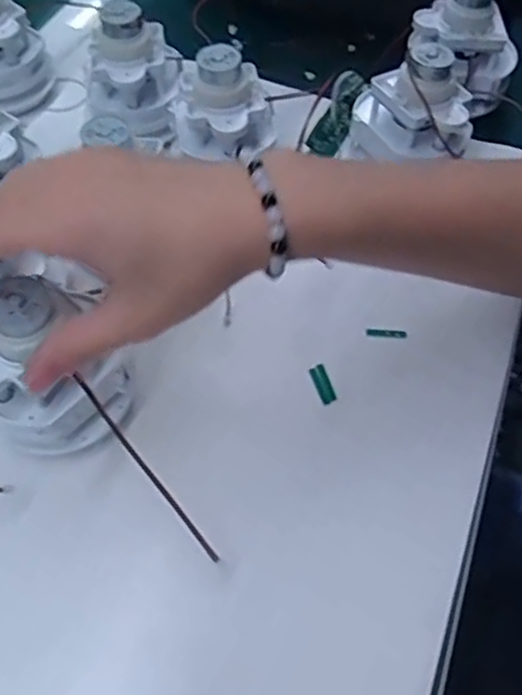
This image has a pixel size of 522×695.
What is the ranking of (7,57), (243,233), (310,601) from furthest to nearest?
(7,57)
(310,601)
(243,233)

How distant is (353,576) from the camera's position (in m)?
0.363

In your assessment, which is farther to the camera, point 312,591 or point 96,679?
point 312,591

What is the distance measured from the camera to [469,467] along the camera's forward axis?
14.40 inches

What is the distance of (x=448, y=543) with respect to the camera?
14.27 inches

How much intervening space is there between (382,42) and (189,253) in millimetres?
341

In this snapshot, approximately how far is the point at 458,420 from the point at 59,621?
0.214 meters

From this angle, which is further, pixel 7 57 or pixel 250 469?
pixel 7 57

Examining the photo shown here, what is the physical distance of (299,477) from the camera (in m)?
0.375

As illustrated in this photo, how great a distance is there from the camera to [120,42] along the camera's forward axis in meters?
0.383

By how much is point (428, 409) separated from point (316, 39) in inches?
11.88

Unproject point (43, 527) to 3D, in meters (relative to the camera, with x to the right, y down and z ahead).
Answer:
(-0.102, 0.082, 0.337)

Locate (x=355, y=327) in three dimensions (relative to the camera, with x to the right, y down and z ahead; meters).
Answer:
(0.051, -0.013, 0.372)

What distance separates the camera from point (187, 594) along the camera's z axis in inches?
13.78

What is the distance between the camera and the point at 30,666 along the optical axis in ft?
1.022

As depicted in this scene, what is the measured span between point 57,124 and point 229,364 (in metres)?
0.207

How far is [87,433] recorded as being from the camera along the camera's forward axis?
33.1 centimetres

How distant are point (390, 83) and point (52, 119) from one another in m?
0.224

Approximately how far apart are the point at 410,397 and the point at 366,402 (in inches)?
0.93

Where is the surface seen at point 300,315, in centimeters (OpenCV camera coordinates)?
(2.2, -1.9, 37.4)

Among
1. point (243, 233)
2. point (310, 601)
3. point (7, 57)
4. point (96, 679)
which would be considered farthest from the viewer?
point (7, 57)

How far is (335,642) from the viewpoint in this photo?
35.1 cm

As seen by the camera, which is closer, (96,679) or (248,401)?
(96,679)
